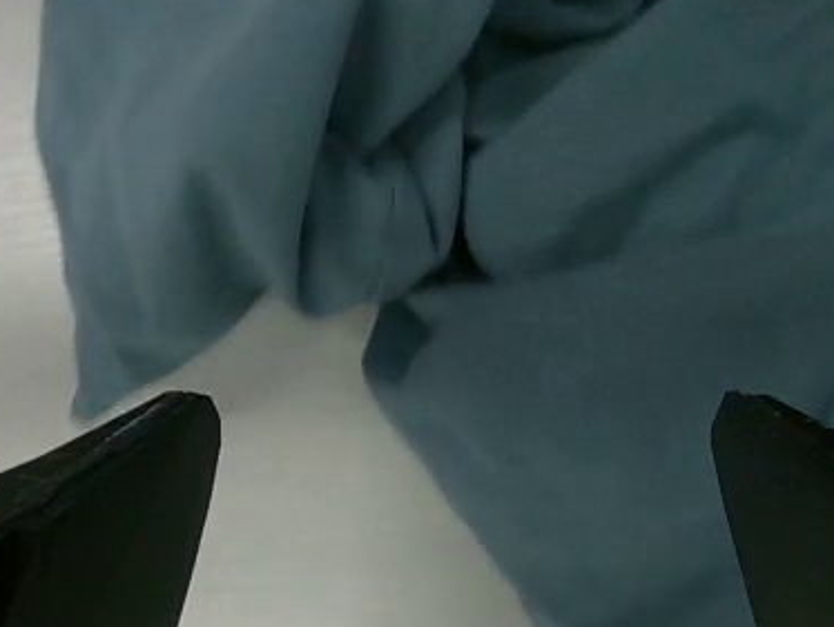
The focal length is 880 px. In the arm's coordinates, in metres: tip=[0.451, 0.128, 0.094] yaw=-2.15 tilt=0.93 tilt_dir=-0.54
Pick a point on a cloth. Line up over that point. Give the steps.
Cloth: pixel (679, 81)
Spot straight below the gripper: (477, 399)
Offset right in the image ≈ 0.044 m
Offset up in the image ≈ 0.067 m
Image right, in the arm's axes = (cos(yaw), sin(yaw)) = (cos(-2.15), sin(-2.15)) = (-0.547, -0.837)
Image up, in the arm's axes = (-sin(yaw), cos(yaw)) = (0.837, -0.547)
Move = offset right × image right + offset up × image up = 0.044 × (-0.547, -0.837) + 0.067 × (0.837, -0.547) = (0.032, -0.073) m
Goal = tip + move = (0.451, 0.128) + (0.032, -0.073) = (0.483, 0.055) m
Distance to move = √(0.032² + (-0.073)²) = 0.080 m
Lined up before moving (within 0.02 m)? 0.080 ≥ 0.02, so no
